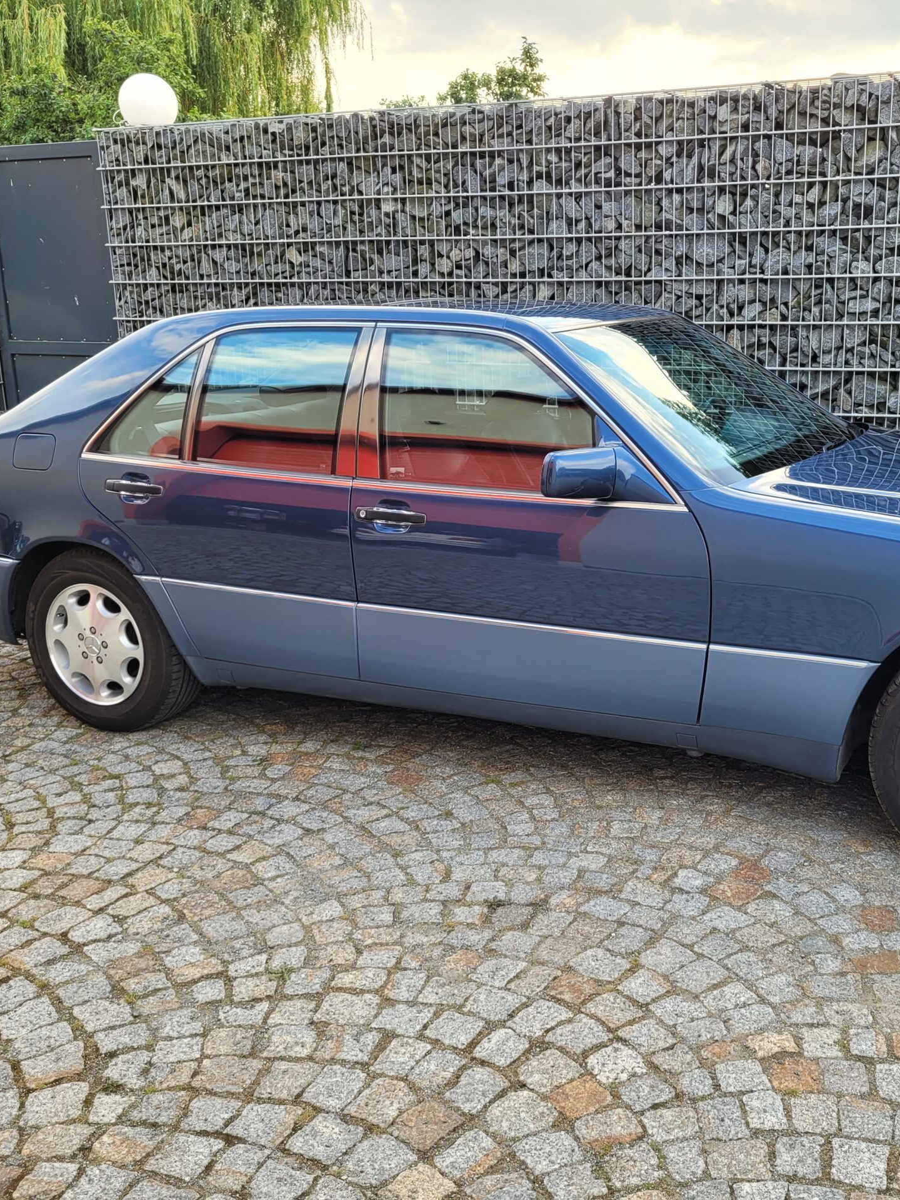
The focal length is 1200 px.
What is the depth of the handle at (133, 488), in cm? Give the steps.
Edges: (104, 485), (163, 490)
Actual span ≈ 19.2 cm
Span in the image = √((163 − 104)² + (490 − 485)²) = 59 px
Distance = focal length × actual span / span in the image = 1200 × 19.2 / 59 = 390.5 cm
